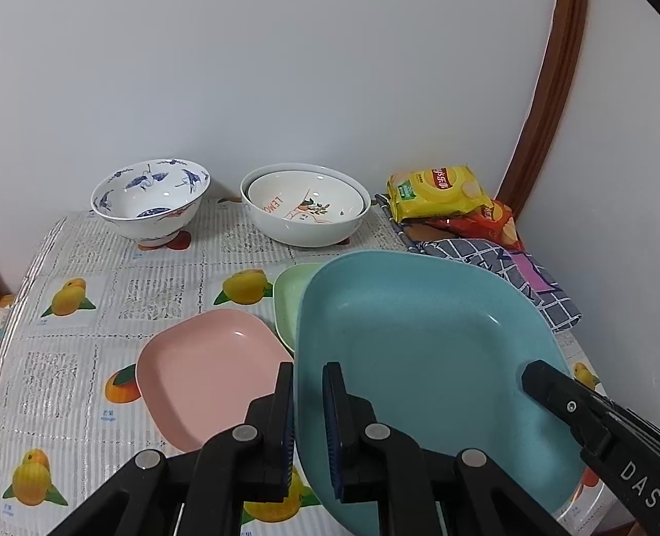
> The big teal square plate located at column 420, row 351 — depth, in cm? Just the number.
15
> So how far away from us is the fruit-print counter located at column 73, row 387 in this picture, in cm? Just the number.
23
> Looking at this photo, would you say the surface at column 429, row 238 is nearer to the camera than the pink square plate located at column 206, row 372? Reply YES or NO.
NO.
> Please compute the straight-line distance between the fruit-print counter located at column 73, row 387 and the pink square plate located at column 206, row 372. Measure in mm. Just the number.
155
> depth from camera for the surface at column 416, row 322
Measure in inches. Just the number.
6
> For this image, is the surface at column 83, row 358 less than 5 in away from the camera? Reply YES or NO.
NO.
